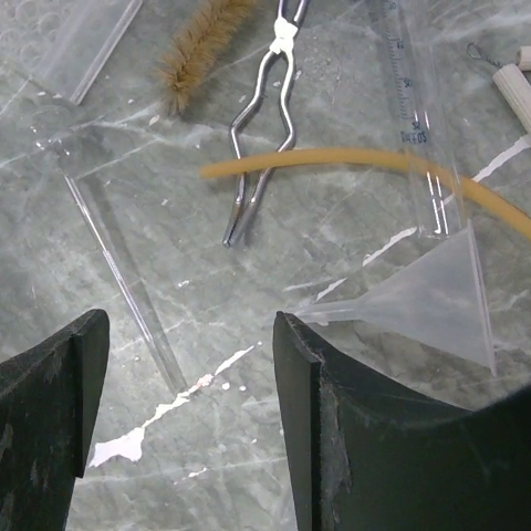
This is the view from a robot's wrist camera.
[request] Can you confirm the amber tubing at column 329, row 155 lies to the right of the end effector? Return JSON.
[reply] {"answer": true}
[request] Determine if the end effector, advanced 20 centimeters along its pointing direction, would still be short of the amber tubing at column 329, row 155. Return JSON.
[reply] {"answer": false}
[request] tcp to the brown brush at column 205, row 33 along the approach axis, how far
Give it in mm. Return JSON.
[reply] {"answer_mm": 175}
